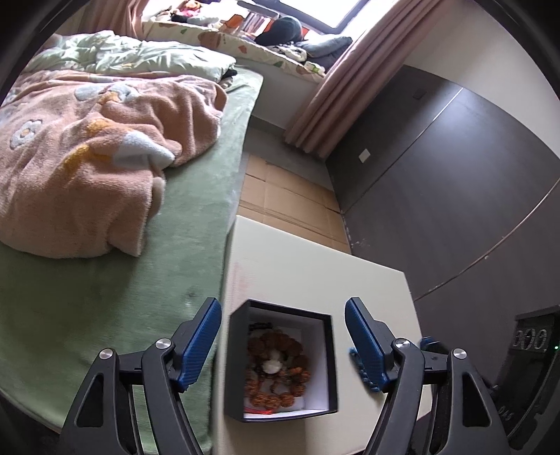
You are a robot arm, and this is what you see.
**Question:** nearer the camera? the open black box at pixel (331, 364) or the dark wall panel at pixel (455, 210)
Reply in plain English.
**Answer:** The open black box, by the look of it.

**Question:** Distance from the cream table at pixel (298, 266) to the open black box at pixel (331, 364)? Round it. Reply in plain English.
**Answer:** 17 centimeters

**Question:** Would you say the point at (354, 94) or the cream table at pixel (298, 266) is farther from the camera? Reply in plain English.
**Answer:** The point at (354, 94) is farther.

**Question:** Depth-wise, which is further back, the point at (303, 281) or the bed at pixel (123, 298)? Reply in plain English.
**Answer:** The point at (303, 281) is further away.

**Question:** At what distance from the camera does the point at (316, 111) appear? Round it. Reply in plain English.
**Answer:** The camera is 135 centimeters from the point at (316, 111).

